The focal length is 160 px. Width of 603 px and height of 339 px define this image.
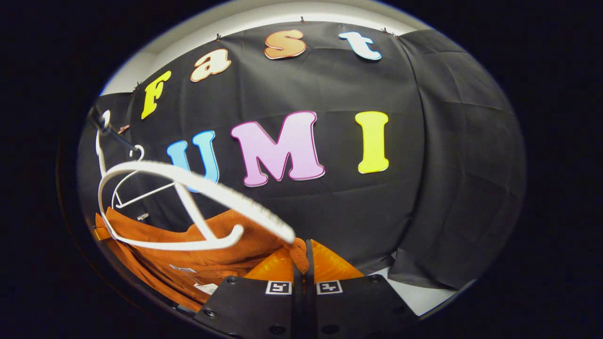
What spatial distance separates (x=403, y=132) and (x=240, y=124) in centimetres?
74.4

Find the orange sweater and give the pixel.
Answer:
[216,263]

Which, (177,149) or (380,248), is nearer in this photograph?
(177,149)

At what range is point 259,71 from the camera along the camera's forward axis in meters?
0.492

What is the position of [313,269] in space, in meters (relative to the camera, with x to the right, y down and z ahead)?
(0.007, 0.075, 0.083)

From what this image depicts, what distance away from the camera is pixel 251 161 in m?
0.610

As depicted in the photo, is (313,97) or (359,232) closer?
(313,97)

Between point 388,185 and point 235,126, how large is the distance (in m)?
0.775

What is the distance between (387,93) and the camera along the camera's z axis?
0.519 metres

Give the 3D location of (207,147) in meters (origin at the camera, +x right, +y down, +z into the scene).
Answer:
(-0.438, -0.136, 0.581)

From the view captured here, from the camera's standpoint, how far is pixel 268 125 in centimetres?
57.0

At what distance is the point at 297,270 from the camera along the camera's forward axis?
0.275 ft

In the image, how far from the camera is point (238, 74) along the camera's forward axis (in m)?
0.490

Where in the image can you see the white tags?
(183, 269)

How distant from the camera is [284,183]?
0.636m

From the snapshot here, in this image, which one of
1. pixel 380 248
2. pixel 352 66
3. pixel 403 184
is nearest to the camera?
pixel 352 66

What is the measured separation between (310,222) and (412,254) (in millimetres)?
853

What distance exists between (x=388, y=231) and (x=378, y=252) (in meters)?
0.236

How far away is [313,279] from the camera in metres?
0.071
